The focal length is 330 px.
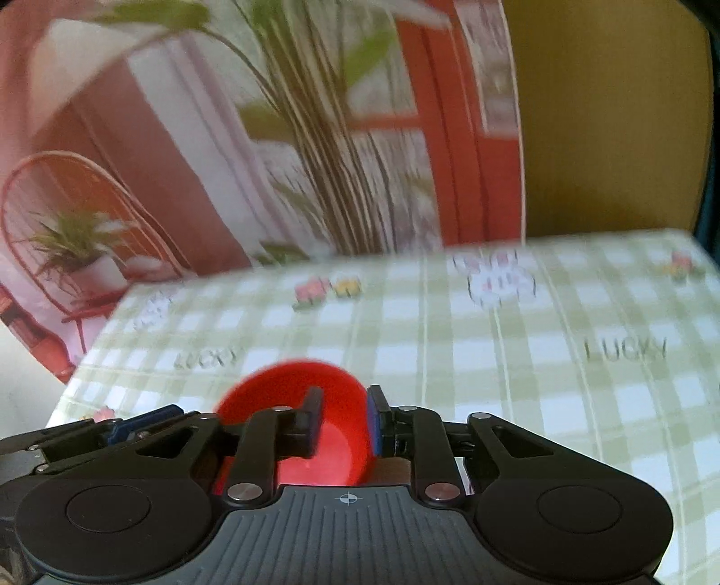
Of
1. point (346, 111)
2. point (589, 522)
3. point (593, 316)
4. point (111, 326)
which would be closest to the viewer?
point (589, 522)

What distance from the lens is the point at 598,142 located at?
267mm

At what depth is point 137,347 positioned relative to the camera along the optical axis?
1.301ft

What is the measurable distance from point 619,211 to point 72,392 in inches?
31.64

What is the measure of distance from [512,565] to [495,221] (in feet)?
1.30

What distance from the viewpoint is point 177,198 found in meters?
0.41

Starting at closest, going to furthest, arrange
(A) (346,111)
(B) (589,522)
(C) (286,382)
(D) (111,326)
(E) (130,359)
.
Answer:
1. (B) (589,522)
2. (C) (286,382)
3. (A) (346,111)
4. (E) (130,359)
5. (D) (111,326)

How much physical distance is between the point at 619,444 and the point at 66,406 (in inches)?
24.60

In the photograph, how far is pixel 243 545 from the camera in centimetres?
4.2

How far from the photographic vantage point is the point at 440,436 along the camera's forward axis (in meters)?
0.08

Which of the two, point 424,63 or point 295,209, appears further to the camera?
point 295,209

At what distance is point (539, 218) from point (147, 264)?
61.1 cm

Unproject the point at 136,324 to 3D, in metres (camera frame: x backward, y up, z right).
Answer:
(-0.439, -0.016, -0.314)

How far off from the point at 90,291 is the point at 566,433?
31.25 inches

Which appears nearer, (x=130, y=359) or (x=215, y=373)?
(x=215, y=373)

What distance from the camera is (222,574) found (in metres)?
0.04

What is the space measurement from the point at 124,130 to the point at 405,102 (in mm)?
340

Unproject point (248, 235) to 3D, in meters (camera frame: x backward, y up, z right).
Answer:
(-0.458, 0.112, -0.137)

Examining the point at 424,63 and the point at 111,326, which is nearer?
the point at 424,63

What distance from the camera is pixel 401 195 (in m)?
0.37

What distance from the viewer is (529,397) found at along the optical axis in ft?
0.71

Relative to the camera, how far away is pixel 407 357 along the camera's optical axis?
278mm

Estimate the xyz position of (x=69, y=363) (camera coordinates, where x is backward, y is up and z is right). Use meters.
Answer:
(-0.700, -0.137, -0.765)
